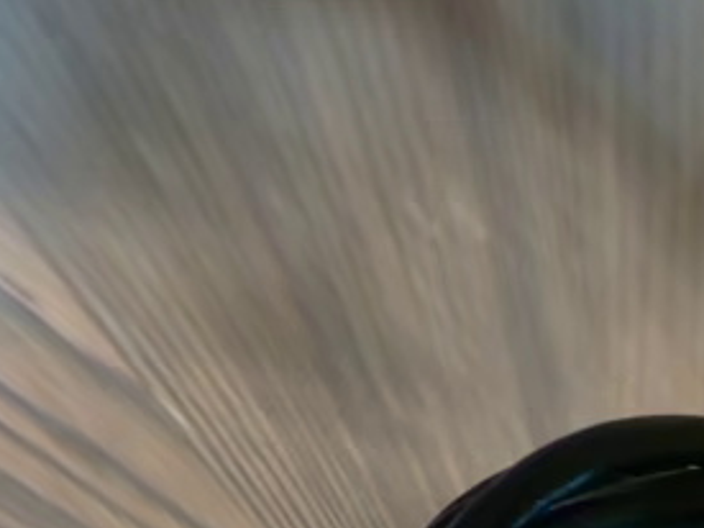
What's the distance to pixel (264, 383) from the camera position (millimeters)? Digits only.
193
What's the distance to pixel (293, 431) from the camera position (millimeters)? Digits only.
205
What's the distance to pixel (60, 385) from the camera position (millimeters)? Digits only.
183
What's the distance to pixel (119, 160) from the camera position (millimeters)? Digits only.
152
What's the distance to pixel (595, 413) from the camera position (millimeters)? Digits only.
222
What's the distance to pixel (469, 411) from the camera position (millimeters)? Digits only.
212
